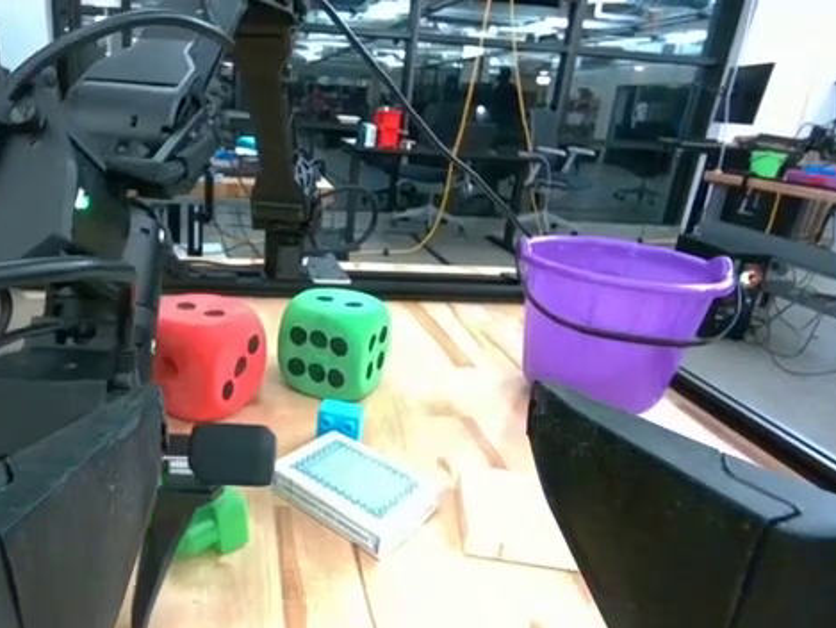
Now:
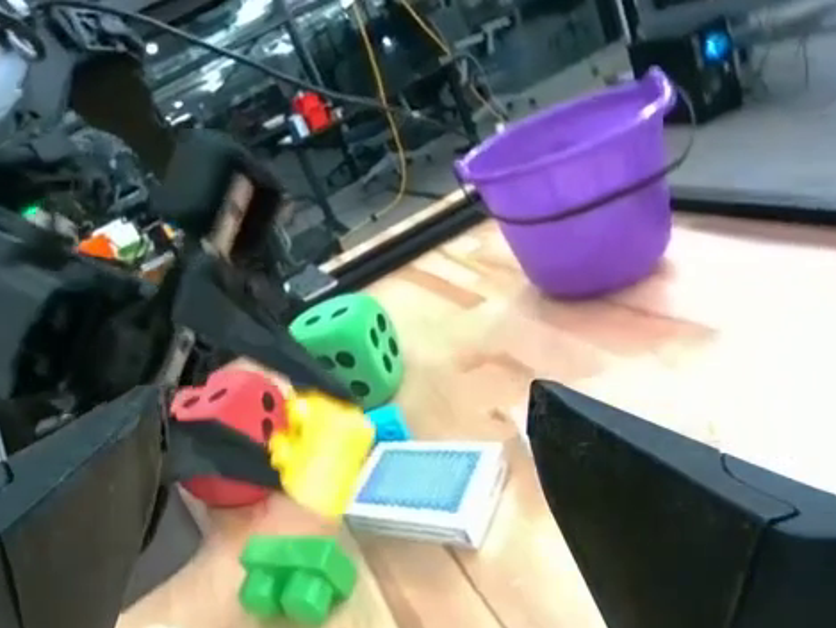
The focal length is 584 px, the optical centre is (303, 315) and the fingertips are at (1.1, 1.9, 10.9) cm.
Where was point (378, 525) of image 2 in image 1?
[302, 496]
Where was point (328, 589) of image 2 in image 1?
[213, 535]
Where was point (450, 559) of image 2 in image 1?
[352, 556]
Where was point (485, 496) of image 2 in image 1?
[410, 519]
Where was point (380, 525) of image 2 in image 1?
[304, 497]
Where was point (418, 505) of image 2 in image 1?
[347, 497]
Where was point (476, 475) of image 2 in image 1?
[409, 499]
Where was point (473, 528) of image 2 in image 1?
[385, 541]
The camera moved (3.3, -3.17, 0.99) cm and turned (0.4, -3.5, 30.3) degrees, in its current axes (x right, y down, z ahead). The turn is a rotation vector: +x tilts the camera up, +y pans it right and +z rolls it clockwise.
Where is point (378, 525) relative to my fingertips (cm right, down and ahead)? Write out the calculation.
In image 1: (302, 496)
Lens distortion: small
With the camera's turn undone = (302, 496) rotated by (-0.4, 3.5, -30.3) degrees = (430, 468)
Parallax in y = 468 - 525 = -57 px
Pixels from centre = 468 - 315 = 153 px
Depth = (focal length * move down - pixels from centre * move ahead) / parallax = (584 * (-3.17) - 153 * 0.99) / (-57) = (-1851.28 - 151.47) / (-57) = -2002.75 / (-57) = 35.1 cm
Right of the camera = (x - centre x) * depth / focal length = (378 - 303) * 35.1 / 584 = 4.5 cm
Down from the camera = (y - centre y) * depth / focal length = (525 - 315) * 35.1 / 584 = 12.6 cm
From the fingertips = (right, down, depth) - fingertips = (4.5, 12.6, 35.1) - (1.1, 1.9, 10.9) = (3.4, 10.7, 24.2) cm
Between the fingers? no
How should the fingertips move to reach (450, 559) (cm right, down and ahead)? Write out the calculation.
In image 1: (352, 556)
Lens distortion: small
With the camera's turn undone = (352, 556) rotated by (-0.4, 3.5, -30.3) degrees = (505, 496)
Parallax in y = 496 - 559 = -63 px
Pixels from centre = 496 - 315 = 181 px
Depth = (focal length * move down - pixels from centre * move ahead) / parallax = (584 * (-3.17) - 181 * 0.99) / (-63) = (-1851.28 - 179.19) / (-63) = -2030.47 / (-63) = 32.2 cm
Right of the camera: about 8.2 cm
Down from the camera: about 13.6 cm
From the fingertips = (right, down, depth) - fingertips = (8.2, 13.6, 32.2) - (1.1, 1.9, 10.9) = (7.1, 11.7, 21.3) cm
Between the fingers? no
